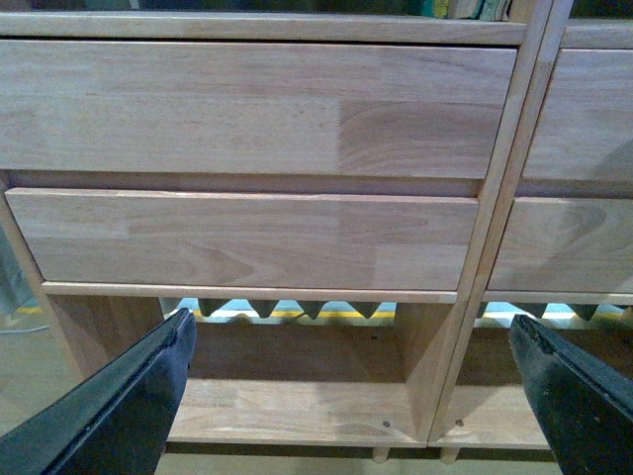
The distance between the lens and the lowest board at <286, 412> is 75.6 cm.
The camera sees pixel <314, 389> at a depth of 80.4 cm.
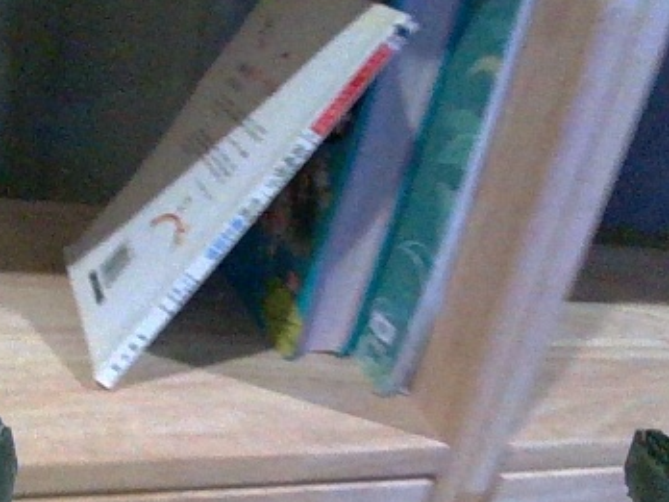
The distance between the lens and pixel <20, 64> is 58.7 cm.
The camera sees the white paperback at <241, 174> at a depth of 34.6 cm.
